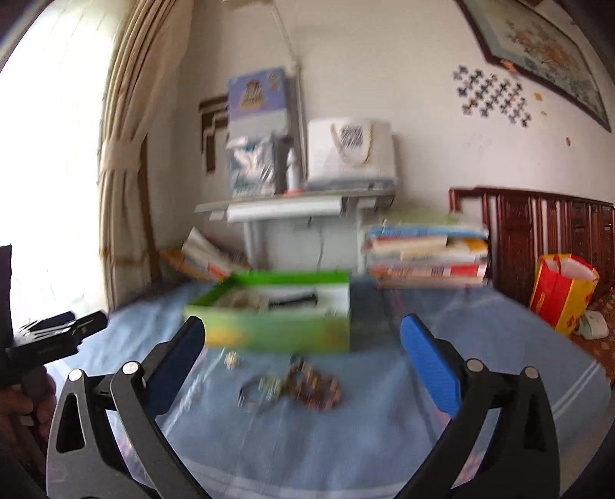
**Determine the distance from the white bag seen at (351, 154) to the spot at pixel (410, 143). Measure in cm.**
My estimate is 25.5 cm.

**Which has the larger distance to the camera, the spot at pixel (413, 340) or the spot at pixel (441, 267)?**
The spot at pixel (441, 267) is the more distant one.

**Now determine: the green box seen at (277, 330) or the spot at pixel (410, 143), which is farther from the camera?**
The spot at pixel (410, 143) sits farther back.

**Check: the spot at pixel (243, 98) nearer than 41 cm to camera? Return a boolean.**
False

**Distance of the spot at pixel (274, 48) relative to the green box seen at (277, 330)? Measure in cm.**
Looks like 93.8 cm.

